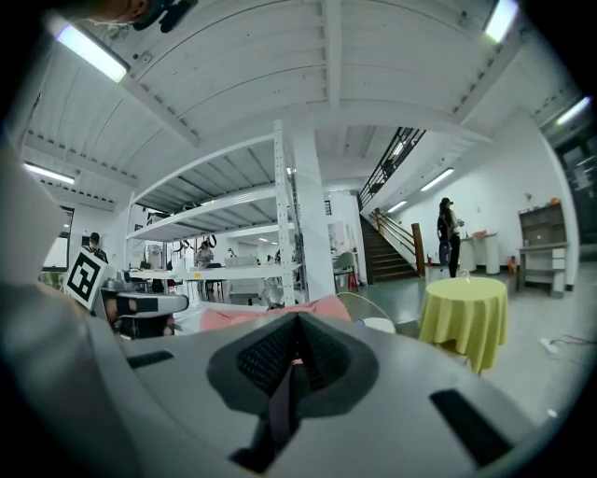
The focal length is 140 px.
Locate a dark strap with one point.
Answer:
[278, 406]

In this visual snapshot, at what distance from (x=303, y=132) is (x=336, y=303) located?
5.235 ft

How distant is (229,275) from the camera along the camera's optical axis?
72.9 centimetres

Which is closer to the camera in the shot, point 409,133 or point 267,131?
point 267,131

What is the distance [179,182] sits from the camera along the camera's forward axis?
1.027 metres

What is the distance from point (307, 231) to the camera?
45.17 inches

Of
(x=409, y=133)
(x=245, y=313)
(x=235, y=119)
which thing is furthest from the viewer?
(x=409, y=133)

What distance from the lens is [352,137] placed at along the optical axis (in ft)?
15.732

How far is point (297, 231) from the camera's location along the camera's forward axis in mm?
1225

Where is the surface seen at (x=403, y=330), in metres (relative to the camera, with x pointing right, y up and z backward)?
(1.055, -0.918, -1.094)

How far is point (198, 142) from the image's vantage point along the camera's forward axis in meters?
1.524

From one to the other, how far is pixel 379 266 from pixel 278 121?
3524mm

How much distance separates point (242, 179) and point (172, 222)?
0.735 meters

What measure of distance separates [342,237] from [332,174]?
4.410 m

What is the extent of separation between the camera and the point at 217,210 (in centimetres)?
87.6

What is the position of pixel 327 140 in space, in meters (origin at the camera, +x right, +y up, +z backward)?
(1.172, 4.184, -5.087)

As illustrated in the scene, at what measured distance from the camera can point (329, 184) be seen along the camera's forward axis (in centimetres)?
708.1
